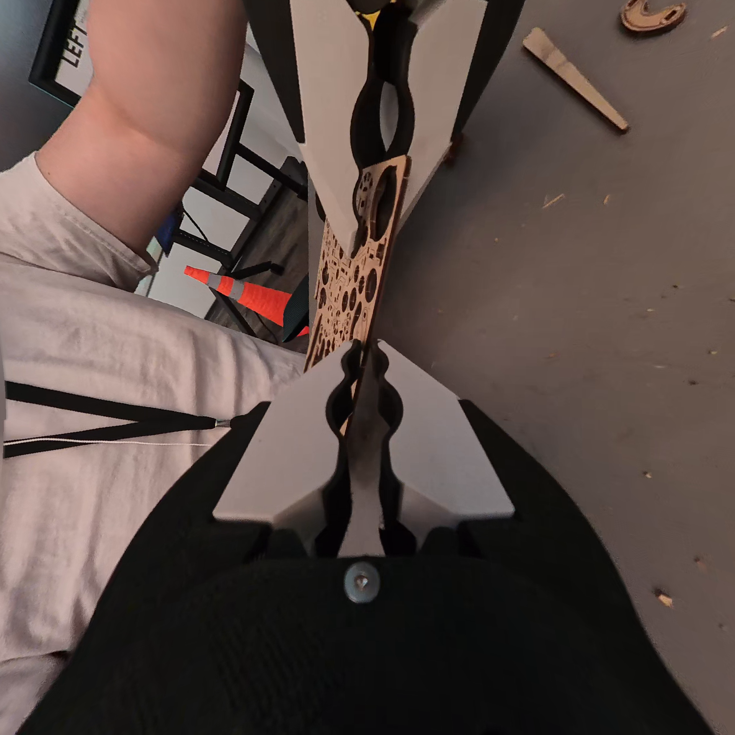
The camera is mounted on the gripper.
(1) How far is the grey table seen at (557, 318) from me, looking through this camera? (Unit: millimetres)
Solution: 128
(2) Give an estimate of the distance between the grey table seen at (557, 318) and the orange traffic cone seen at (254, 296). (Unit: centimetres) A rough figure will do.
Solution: 183
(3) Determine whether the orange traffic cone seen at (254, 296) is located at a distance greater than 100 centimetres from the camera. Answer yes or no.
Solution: yes
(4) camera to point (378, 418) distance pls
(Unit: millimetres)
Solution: 194
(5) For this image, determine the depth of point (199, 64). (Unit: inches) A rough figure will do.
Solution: 9
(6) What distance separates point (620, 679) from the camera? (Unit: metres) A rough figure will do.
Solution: 0.04
